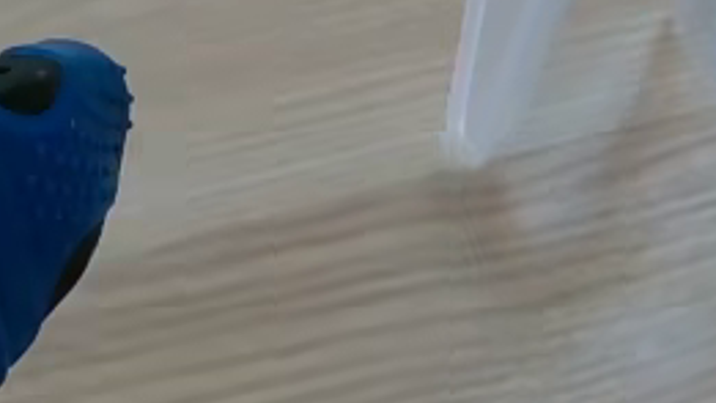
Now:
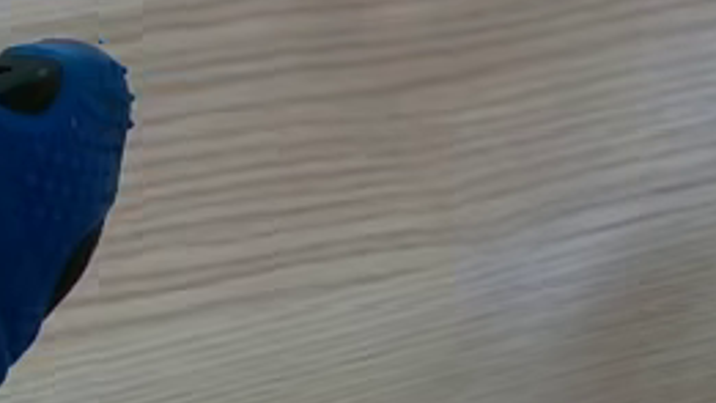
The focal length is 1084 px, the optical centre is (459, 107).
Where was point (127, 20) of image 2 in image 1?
[257, 234]
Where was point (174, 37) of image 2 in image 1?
[312, 253]
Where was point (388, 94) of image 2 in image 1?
[535, 310]
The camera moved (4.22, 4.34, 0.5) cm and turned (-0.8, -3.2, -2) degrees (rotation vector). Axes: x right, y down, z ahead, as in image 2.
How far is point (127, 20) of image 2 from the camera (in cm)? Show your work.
Same point in image 1: (257, 234)
Lens distortion: small
With the camera's turn undone = (257, 234) rotated by (0.8, 3.2, 2) degrees = (315, 212)
Disparity in y = 212 - 20 = 192 px
Pixels from centre = 212 - 107 = 105 px
Depth = (focal length * move down - pixels from centre * move ahead) / disparity = (1084 * 4.34 - 105 * 0.5) / 192 = (4704.56 - 52.5) / 192 = 4652.06 / 192 = 24.2 cm
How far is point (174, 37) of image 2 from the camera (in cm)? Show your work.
Same point in image 1: (312, 253)
Lens distortion: small
With the camera's turn undone = (312, 253) rotated by (0.8, 3.2, 2) degrees = (369, 233)
Disparity in y = 233 - 37 = 196 px
Pixels from centre = 233 - 107 = 126 px
Depth = (focal length * move down - pixels from centre * move ahead) / disparity = (1084 * 4.34 - 126 * 0.5) / 196 = (4704.56 - 63) / 196 = 4641.56 / 196 = 23.7 cm
